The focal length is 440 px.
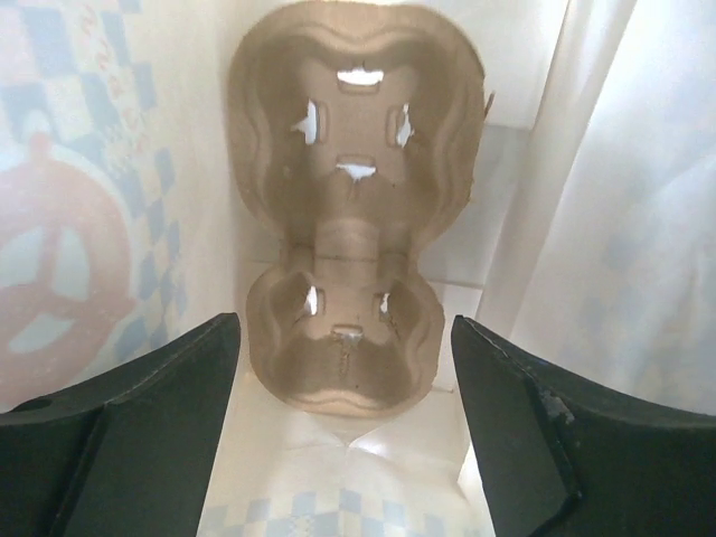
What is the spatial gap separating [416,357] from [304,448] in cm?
8.2

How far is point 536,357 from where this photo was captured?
104mm

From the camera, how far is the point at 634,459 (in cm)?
5.5

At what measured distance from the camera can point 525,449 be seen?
8.9 centimetres

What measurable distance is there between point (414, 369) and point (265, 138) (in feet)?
0.479

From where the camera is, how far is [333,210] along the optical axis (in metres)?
0.216

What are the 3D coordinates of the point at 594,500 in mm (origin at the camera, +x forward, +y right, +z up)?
(65, 37, -34)

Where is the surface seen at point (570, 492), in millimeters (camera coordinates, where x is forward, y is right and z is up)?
(71, 36, -36)

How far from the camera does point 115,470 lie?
0.072 meters

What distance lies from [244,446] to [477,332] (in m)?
0.178

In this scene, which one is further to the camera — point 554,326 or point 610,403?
point 554,326

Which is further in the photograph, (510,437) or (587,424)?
(510,437)

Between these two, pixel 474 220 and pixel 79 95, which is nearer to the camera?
pixel 79 95

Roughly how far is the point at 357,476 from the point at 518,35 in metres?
0.235

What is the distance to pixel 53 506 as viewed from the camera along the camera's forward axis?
0.199 feet

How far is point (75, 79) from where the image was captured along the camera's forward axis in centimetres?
9.1

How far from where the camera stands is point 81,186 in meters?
0.096

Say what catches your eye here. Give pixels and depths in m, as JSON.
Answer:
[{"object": "brown cardboard cup carrier", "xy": [348, 224], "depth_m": 0.213}]
